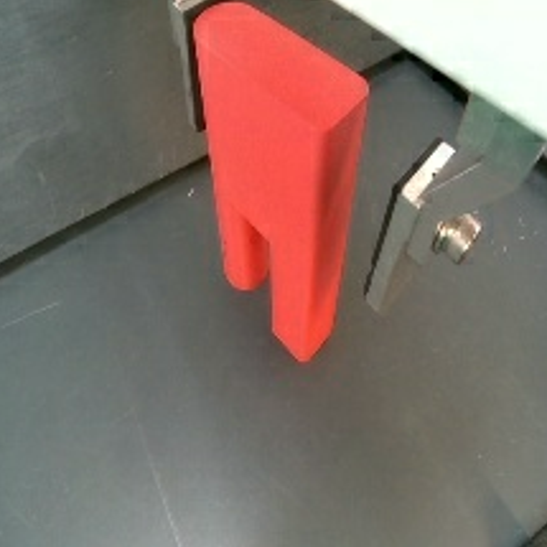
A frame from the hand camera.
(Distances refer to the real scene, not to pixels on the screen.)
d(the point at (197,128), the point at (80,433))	11 centimetres
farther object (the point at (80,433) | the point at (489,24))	the point at (80,433)
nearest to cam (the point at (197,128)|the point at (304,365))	the point at (197,128)
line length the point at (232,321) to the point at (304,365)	4 centimetres
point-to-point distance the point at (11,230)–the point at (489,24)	22 centimetres
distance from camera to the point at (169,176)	24 centimetres
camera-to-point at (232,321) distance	20 centimetres
